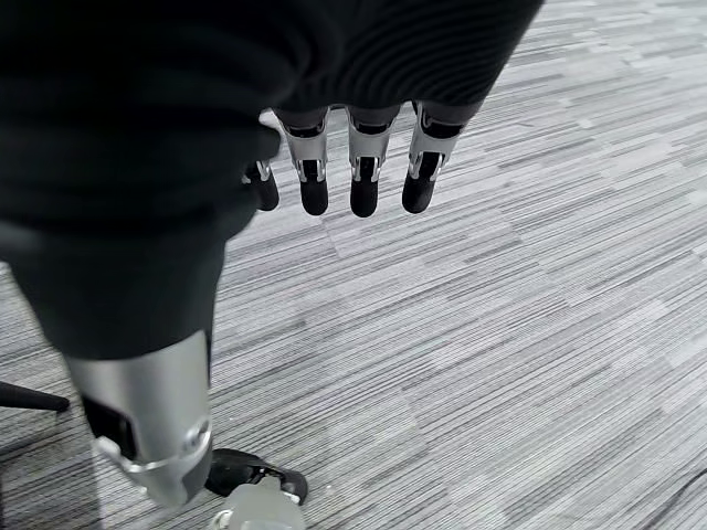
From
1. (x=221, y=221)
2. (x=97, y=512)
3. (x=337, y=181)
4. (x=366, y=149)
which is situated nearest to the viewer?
(x=221, y=221)

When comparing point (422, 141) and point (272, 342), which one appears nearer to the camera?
point (422, 141)

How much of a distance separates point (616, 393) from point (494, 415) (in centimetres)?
27.0

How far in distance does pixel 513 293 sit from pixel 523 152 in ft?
1.468

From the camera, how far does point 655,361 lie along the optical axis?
738 millimetres

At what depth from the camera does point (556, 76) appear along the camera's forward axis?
3.742 feet

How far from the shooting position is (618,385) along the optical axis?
707 mm

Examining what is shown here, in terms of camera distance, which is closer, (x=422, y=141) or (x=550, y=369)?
(x=422, y=141)

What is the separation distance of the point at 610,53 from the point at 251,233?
4.714 ft

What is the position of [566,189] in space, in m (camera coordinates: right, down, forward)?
(0.608, -0.245, 0.929)

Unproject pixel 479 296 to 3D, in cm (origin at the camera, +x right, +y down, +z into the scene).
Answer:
(31.4, 3.3, 76.6)

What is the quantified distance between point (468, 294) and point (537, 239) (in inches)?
9.87

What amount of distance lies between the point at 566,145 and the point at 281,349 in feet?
3.223

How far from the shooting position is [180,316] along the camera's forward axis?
0.064 meters

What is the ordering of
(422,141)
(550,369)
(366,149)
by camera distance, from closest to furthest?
(422,141) < (366,149) < (550,369)

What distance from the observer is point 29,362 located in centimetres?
62.5

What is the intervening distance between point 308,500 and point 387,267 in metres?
0.467

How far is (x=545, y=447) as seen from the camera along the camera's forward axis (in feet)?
2.112

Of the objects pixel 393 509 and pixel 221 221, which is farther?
pixel 393 509

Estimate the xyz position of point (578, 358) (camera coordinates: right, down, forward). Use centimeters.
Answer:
(50.0, 15.9, 72.5)

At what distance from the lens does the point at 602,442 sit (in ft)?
2.153

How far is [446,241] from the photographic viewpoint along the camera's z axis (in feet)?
2.700

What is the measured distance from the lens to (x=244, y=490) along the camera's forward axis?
1.589 feet
